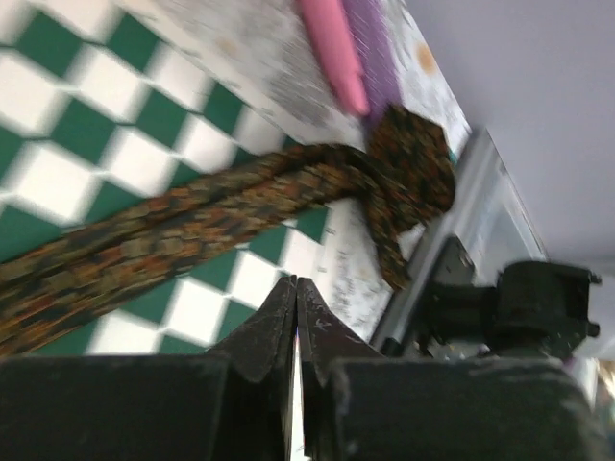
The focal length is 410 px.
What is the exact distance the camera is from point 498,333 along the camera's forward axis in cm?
37.2

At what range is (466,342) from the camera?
41.9 centimetres

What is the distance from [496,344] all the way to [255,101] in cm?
30.4

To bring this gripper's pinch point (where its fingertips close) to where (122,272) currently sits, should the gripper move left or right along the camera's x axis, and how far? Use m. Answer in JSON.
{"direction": "left", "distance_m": 0.105}

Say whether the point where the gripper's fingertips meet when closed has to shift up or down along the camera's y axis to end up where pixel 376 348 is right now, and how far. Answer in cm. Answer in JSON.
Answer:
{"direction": "down", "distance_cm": 9.5}

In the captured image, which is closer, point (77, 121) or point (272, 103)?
point (77, 121)

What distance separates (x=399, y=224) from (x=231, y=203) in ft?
0.55

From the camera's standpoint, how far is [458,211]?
534 millimetres

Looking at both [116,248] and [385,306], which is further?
[385,306]

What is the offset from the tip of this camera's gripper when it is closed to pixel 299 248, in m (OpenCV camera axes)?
(-0.003, -0.005, 0.200)

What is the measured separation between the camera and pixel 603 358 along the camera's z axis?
1.118 feet

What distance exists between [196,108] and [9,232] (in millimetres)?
147

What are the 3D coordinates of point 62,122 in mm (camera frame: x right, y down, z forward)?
(-143, -63, 239)

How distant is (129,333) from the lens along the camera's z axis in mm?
248

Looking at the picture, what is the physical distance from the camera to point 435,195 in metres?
0.40

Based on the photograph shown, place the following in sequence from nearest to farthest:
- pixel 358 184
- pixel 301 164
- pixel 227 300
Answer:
1. pixel 227 300
2. pixel 301 164
3. pixel 358 184

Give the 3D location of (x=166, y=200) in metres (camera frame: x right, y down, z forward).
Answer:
(-0.091, -0.020, 0.266)

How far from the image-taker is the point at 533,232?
2.320ft

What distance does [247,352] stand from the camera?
7.9 centimetres

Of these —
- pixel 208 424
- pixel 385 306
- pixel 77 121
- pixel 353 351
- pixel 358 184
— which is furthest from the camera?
pixel 385 306

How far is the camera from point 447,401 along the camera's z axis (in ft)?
0.10

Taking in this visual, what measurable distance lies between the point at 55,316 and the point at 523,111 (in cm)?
60.8

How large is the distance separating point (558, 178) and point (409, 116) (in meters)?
0.37

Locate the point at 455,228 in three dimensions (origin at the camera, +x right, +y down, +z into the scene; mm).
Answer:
(184, -3, 519)

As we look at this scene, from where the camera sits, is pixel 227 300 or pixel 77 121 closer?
pixel 77 121

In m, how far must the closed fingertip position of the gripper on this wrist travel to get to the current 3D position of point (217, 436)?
0.12

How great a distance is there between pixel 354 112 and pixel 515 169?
14.86 inches
